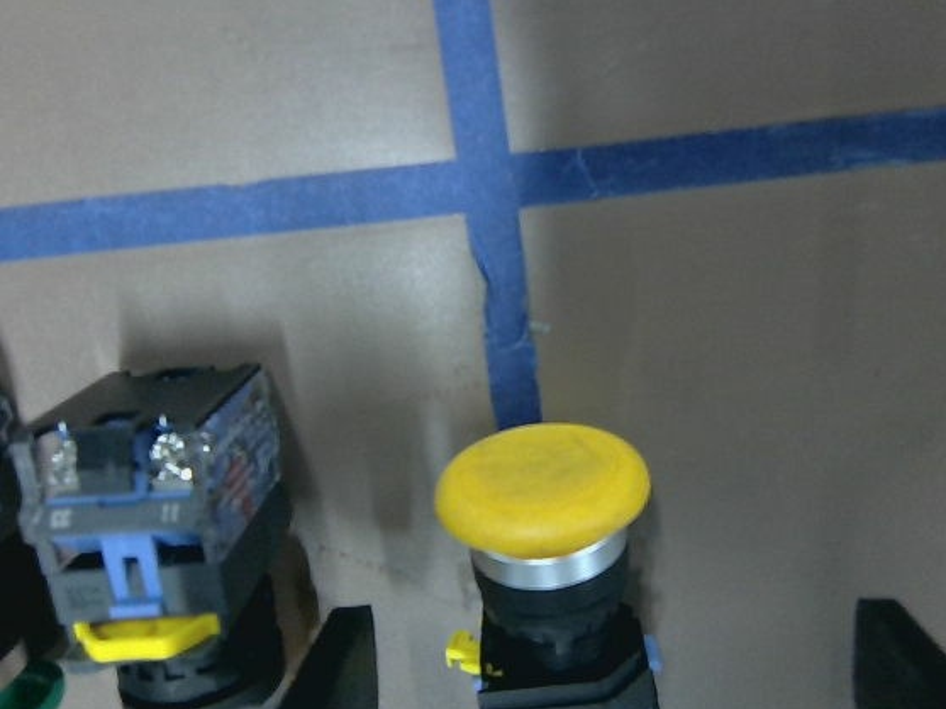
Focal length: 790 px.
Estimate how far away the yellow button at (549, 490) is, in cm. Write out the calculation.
True size ≈ 3.8 cm
Edges: (437, 498), (648, 483)
Size in pixels = √((648 - 437)² + (498 - 483)²) = 212 px
Depth = focal length · true size / size in pixels = 790 · 3.8 / 212 = 14.2 cm
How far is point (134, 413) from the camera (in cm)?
13.2
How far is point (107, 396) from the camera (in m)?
0.139
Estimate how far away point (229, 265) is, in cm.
15.0
